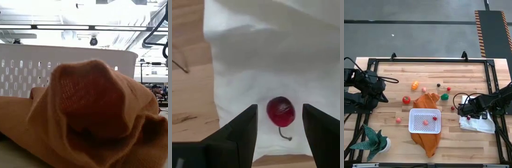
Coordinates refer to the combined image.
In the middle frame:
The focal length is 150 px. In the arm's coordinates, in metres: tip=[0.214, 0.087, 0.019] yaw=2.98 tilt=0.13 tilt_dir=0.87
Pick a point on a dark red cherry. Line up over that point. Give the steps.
Dark red cherry: at (280, 111)
Going straight down, the gripper lands at: (282, 103)
Gap right in the image ≈ -0.002 m
Gap up in the image ≈ -0.005 m
Image right, in the arm's axes = (cos(yaw), sin(yaw)) = (cos(2.98), sin(2.98)) = (-0.987, 0.161)
Image up, in the arm's axes = (-sin(yaw), cos(yaw)) = (-0.161, -0.987)
Move = gap right · image right + gap up · image up = -0.002 · (-0.987, 0.161) + (-0.005) · (-0.161, -0.987) = (0.003, 0.005) m
Goal = tip + move = (0.214, 0.087) + (0.003, 0.005) = (0.217, 0.092) m
Length of the move = √(0.003² + 0.005²) = 0.006 m
Already lined up (within 0.02 m)? 0.006 < 0.02, so yes
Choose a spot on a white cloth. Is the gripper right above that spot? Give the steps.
White cloth: at (311, 70)
Going straight down, the gripper lands at: (282, 103)
Gap right in the image ≈ 0.021 m
Gap up in the image ≈ 0.024 m
Image right, in the arm's axes = (cos(yaw), sin(yaw)) = (cos(2.98), sin(2.98)) = (-0.987, 0.161)
Image up, in the arm's axes = (-sin(yaw), cos(yaw)) = (-0.161, -0.987)
Move = gap right · image right + gap up · image up = 0.021 · (-0.987, 0.161) + 0.024 · (-0.161, -0.987) = (-0.025, -0.020) m
Goal = tip + move = (0.214, 0.087) + (-0.025, -0.020) = (0.189, 0.067) m
Length of the move = √((-0.025)² + (-0.020)²) = 0.032 m
Lined up (within 0.02 m)? 0.032 ≥ 0.02, so no
